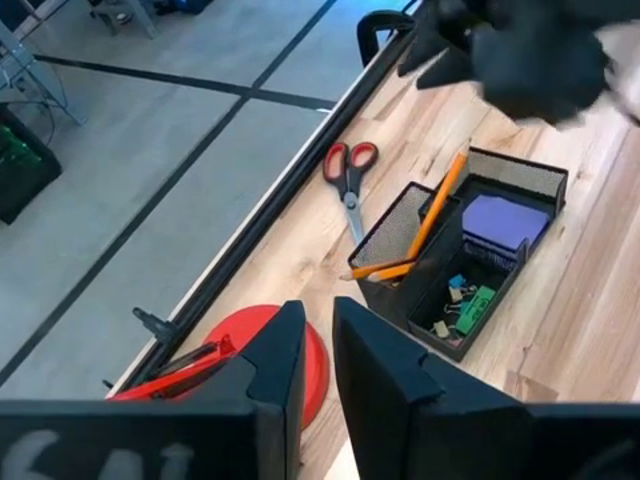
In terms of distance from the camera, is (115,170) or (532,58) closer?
(532,58)

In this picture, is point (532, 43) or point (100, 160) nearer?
point (532, 43)

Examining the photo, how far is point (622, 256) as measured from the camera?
42.4 cm

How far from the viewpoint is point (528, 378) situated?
0.386 m

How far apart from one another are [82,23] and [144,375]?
4.539 metres

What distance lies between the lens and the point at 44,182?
7.938 feet

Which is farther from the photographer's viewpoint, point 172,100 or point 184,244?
point 172,100

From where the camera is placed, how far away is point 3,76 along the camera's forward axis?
2238 millimetres

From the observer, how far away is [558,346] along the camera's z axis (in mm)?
395

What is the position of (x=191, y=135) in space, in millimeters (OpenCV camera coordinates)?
(-698, -564, 2280)

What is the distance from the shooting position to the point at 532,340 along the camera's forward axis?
0.403 meters

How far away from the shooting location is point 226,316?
0.510 metres

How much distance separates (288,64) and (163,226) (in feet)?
3.784

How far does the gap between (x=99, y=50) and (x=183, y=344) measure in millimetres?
3713

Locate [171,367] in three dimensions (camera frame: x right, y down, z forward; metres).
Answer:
(-0.165, 0.141, 0.462)

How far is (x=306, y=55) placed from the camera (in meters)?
2.391

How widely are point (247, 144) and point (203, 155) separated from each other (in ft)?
0.800

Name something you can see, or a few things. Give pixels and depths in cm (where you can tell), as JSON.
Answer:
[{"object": "black mesh organizer", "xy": [526, 174]}, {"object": "green eraser", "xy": [472, 310], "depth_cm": 42.3}, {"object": "purple notepad", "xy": [503, 223], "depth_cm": 46.7}]
